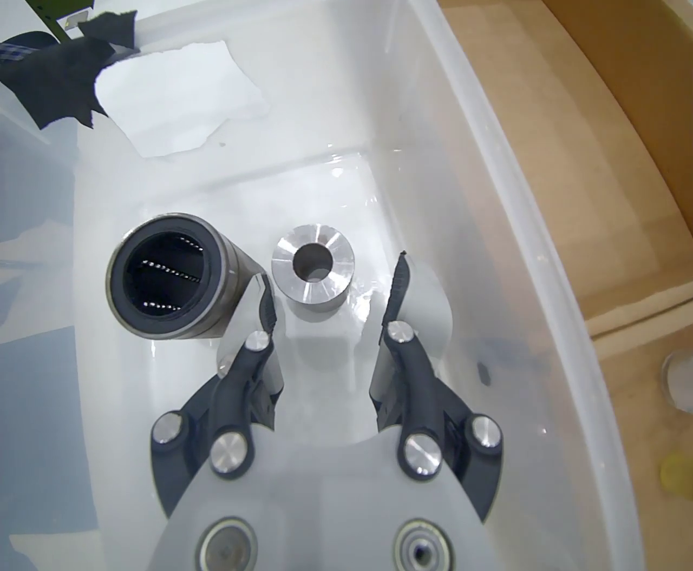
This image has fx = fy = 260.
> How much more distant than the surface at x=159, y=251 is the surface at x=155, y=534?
I'd say 2.6 centimeters.
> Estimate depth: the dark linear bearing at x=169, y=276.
Its depth is about 12.6 centimeters.
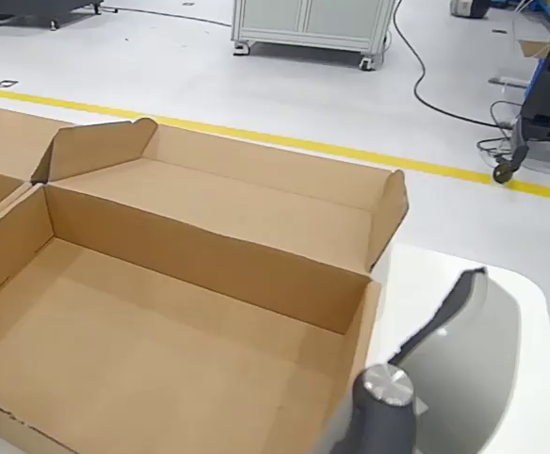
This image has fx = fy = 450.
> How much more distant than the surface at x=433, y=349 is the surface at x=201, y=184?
I'd say 44.0 centimeters.
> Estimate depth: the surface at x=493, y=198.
Its depth is about 186.4 centimeters.
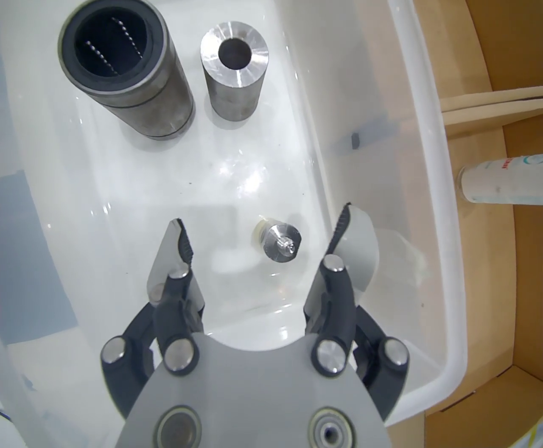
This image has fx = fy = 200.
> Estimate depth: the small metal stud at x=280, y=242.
Its depth is about 12.5 centimeters.
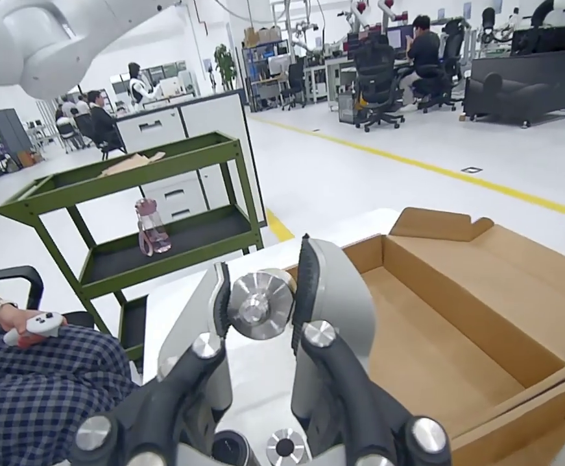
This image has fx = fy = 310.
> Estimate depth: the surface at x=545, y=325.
Its depth is about 33.0 centimeters.
